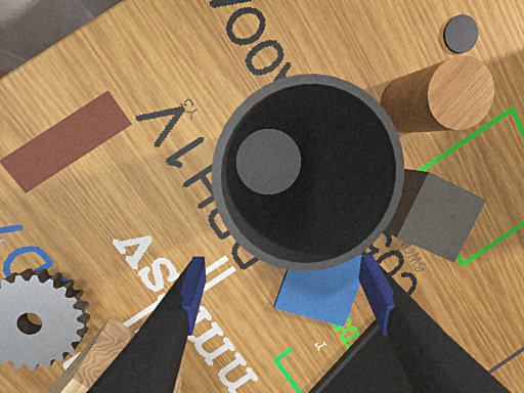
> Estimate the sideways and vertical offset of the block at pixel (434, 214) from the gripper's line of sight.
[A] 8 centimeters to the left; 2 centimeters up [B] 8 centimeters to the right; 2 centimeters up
B
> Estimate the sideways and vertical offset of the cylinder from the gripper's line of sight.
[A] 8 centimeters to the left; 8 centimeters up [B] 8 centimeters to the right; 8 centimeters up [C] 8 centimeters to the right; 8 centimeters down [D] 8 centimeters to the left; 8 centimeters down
B
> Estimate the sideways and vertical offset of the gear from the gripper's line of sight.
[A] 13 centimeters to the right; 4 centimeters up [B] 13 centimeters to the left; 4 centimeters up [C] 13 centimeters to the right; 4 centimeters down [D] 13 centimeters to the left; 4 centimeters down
D
